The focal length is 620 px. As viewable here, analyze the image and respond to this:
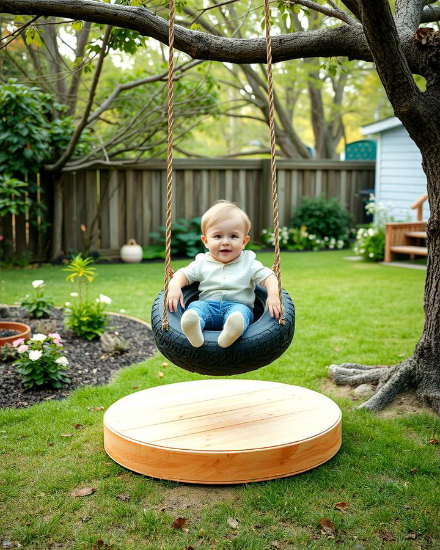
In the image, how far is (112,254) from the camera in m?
11.3

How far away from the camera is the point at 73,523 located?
280 cm

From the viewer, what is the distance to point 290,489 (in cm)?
311

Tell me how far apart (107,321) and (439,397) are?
3.34 meters

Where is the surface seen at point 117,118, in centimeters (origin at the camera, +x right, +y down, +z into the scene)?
(-197, -302, 1196)

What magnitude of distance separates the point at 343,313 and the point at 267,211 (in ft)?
19.6

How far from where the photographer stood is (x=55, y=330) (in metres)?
5.82

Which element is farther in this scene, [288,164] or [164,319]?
[288,164]

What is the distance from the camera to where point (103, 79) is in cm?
1412

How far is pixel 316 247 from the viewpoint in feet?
40.9

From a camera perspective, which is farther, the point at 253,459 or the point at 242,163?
the point at 242,163

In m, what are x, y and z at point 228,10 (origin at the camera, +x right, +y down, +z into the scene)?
(0.18, -5.83, 13.66)

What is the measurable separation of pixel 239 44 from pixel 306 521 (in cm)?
269

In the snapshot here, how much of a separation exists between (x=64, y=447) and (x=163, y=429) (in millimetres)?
661

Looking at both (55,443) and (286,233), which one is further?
(286,233)

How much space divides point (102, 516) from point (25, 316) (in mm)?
3890

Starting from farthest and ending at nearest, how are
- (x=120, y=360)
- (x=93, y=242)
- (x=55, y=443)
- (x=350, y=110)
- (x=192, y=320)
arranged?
(x=350, y=110), (x=93, y=242), (x=120, y=360), (x=55, y=443), (x=192, y=320)

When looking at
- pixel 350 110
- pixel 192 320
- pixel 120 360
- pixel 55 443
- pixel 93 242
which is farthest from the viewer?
pixel 350 110

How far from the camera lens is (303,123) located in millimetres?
29047

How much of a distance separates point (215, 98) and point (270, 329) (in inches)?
335

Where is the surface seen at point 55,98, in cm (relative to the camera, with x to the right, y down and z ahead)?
(-275, -295, 1040)

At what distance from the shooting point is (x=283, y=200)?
42.4ft

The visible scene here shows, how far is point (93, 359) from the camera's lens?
207 inches
